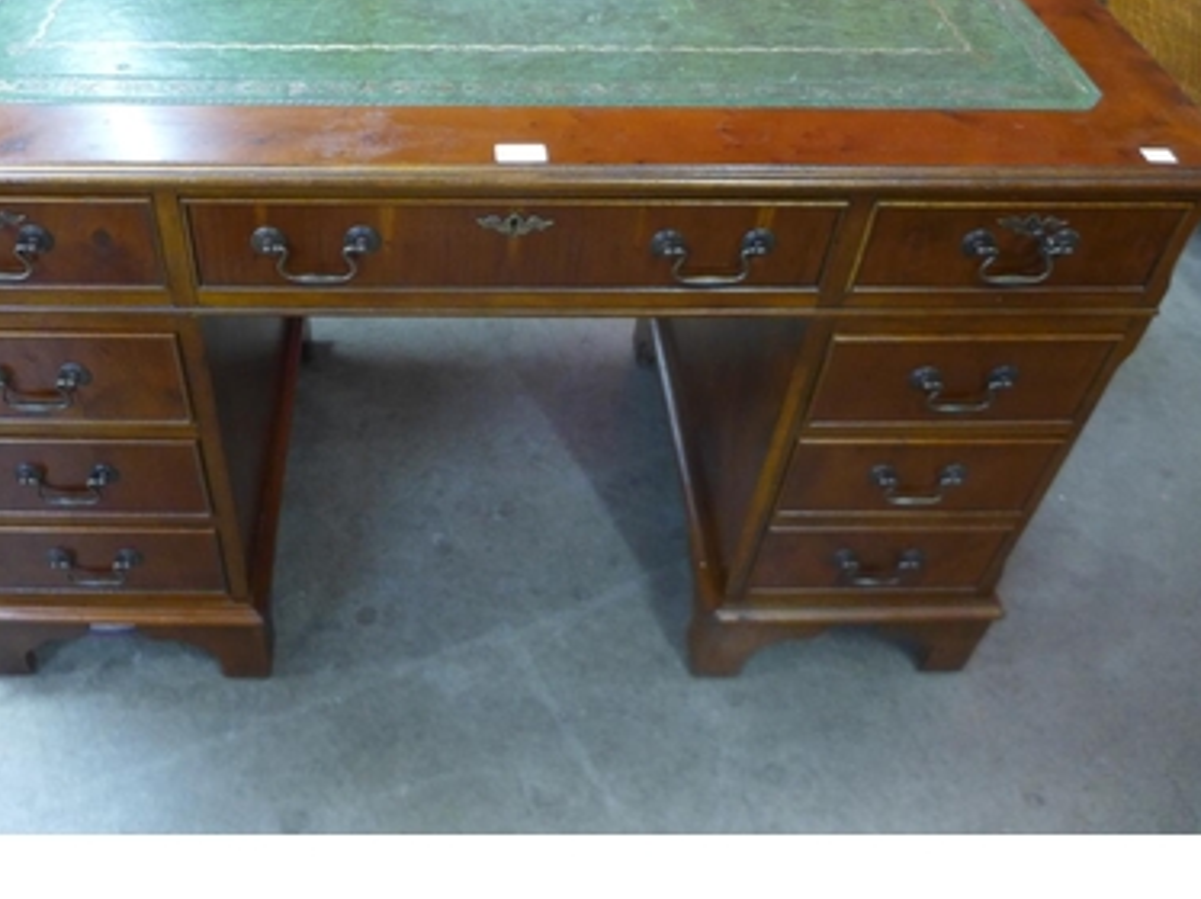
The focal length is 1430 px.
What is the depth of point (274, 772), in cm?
151.9
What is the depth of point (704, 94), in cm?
118.7
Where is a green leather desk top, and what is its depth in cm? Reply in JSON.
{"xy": [489, 8], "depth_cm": 128.9}
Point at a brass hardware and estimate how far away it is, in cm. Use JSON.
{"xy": [313, 280], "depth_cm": 118.3}
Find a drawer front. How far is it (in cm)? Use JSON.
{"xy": [508, 245], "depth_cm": 116.9}
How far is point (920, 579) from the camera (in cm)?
150.8
